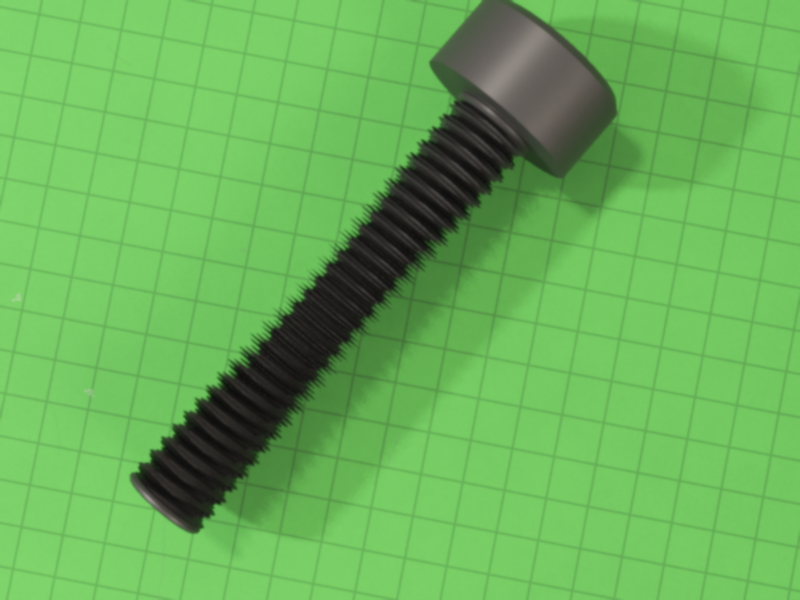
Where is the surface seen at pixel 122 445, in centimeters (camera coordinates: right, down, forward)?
(-6.2, 3.3, 35.8)

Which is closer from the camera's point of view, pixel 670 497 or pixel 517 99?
pixel 517 99

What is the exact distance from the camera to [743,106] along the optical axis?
36.1 centimetres

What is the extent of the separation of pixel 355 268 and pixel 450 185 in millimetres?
26

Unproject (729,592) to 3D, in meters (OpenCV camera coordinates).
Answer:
(0.073, 0.065, 0.356)

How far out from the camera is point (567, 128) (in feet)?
1.075

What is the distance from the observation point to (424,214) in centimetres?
33.5

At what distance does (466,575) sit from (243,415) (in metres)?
0.066

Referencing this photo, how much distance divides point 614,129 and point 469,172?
4.5 centimetres

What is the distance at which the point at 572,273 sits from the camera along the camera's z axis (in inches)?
14.14

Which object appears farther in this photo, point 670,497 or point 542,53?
point 670,497

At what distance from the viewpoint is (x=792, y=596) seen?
1.169ft

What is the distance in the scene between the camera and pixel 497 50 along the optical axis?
1.066 ft

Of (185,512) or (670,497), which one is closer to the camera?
(185,512)

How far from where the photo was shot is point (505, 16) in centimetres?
32.7

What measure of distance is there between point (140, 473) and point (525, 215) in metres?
0.102

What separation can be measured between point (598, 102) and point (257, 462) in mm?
104

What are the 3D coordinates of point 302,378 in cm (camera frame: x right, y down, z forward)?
(-2.0, 1.6, 33.5)

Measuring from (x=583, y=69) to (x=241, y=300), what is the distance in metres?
0.093

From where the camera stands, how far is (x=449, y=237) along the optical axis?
1.180 feet

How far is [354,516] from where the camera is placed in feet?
1.172
